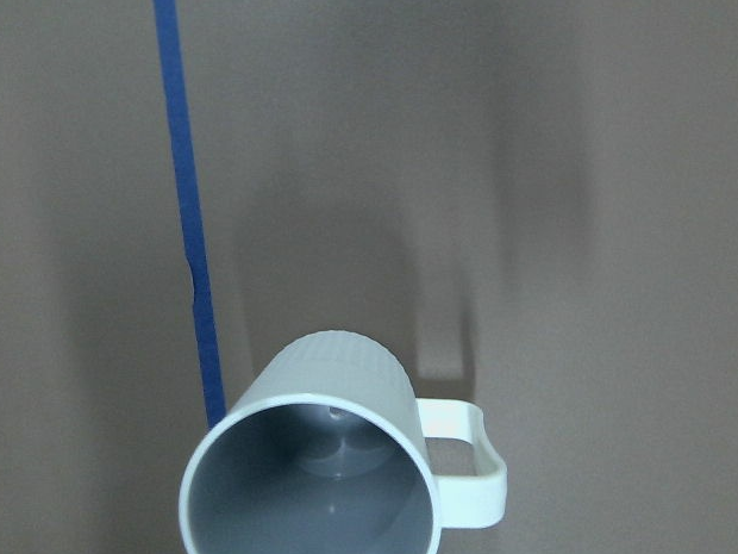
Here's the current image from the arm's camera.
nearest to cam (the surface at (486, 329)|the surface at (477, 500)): surface at (477, 500)
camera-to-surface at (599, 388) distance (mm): 264
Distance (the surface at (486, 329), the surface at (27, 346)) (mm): 226
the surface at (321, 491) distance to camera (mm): 252
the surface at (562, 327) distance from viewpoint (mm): 260
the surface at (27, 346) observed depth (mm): 273
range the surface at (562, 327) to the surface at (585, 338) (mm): 12
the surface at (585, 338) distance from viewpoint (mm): 261
